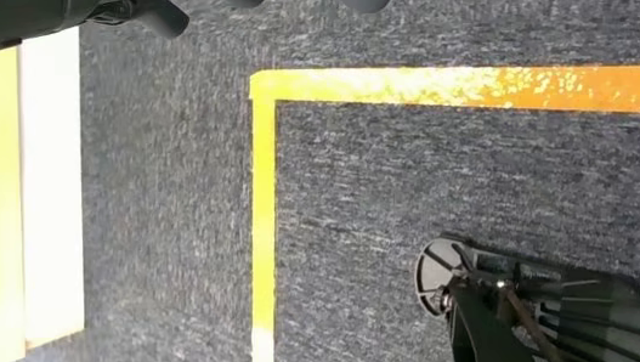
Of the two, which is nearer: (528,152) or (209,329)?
(528,152)

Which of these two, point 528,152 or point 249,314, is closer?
point 528,152

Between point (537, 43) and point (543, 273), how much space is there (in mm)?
256

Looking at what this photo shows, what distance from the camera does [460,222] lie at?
2.200 ft

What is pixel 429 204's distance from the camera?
68.7cm

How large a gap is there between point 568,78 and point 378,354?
43.6cm

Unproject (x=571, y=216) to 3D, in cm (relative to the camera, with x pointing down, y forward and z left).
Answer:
(3.9, 61.1, -27.4)

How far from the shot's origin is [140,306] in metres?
1.004

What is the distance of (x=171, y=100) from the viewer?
0.874 metres

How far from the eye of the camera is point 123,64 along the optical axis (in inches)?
36.27

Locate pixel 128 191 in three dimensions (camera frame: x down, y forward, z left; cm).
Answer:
(2.0, 96.9, 36.8)

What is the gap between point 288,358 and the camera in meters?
0.842

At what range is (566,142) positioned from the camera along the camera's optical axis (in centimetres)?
60.0

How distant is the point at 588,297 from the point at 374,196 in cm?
26.7

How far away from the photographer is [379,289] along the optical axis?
74.2 cm

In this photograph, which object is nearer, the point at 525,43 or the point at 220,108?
the point at 525,43

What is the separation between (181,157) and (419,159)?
1.369 ft

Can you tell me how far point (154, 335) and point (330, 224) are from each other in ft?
1.563

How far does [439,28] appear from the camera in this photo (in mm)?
642

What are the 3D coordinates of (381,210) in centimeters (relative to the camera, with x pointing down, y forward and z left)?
(3.9, 72.0, -8.1)

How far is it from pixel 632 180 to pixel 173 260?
0.707 meters
